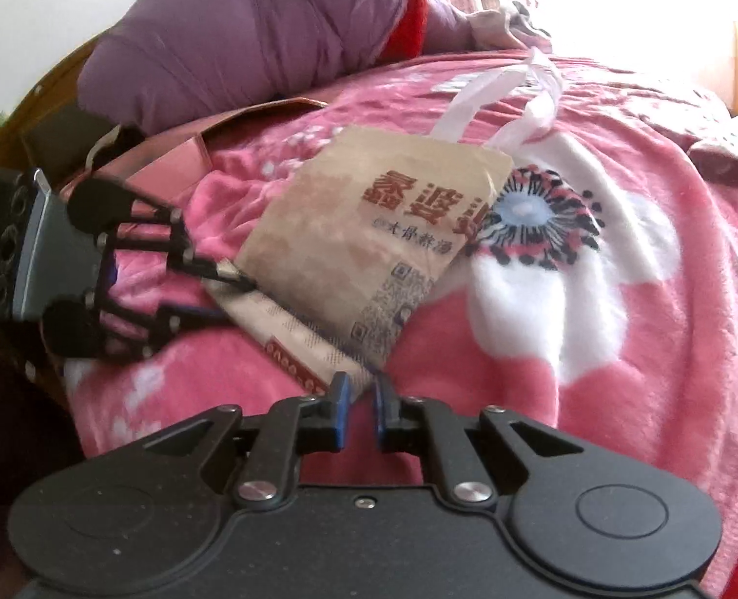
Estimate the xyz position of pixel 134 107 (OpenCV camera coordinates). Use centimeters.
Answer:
(-46.5, -38.5, 53.7)

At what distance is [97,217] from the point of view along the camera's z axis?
0.621ft

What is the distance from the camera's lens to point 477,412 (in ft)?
0.410

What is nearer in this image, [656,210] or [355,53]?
[656,210]

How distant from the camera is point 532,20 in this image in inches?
31.03

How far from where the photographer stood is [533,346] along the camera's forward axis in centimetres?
13.1

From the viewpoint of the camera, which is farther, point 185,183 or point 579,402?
point 185,183

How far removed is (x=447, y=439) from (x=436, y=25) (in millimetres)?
1033

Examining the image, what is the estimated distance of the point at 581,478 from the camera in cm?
5.3

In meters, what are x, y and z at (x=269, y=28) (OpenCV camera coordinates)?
(-0.204, -0.565, 0.578)

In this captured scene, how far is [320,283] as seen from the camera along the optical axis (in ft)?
0.693

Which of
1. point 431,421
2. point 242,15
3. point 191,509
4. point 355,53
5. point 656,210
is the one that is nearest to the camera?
point 191,509

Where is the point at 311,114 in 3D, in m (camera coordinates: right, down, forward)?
(-0.089, -0.289, 0.512)

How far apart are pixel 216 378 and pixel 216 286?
0.084 metres

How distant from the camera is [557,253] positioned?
178 mm

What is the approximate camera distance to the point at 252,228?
0.284m

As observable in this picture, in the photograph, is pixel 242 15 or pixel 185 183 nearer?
pixel 185 183

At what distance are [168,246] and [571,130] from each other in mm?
357

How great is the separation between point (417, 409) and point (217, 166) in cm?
46.7

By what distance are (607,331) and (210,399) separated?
0.621 feet

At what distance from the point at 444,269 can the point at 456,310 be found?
27mm

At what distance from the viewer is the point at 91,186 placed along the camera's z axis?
185mm

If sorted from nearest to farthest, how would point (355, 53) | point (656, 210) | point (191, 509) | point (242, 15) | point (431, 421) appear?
1. point (191, 509)
2. point (431, 421)
3. point (656, 210)
4. point (242, 15)
5. point (355, 53)
